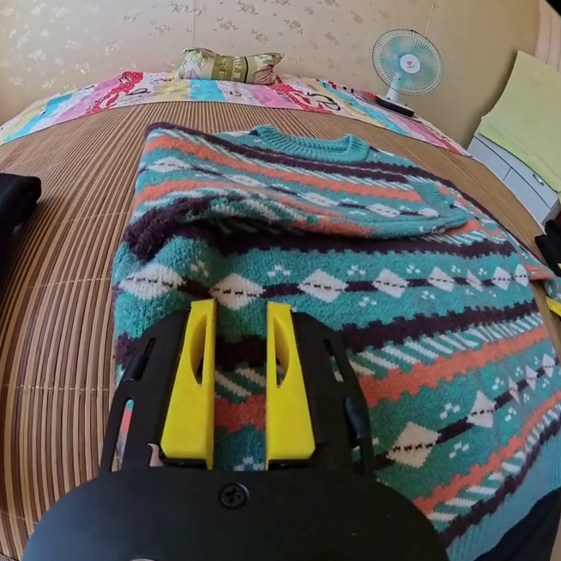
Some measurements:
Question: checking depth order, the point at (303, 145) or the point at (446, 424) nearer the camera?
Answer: the point at (446, 424)

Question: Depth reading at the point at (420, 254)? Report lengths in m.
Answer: 0.315 m

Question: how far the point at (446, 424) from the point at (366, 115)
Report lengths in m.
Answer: 1.235 m

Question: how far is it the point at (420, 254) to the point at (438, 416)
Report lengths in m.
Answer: 0.214 m

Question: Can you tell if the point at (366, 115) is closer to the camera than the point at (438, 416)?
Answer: no

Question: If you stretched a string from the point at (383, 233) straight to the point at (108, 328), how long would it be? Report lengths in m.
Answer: 0.337 m

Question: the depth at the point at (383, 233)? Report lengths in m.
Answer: 0.313 m

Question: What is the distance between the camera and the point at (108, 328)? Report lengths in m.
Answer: 0.179 m

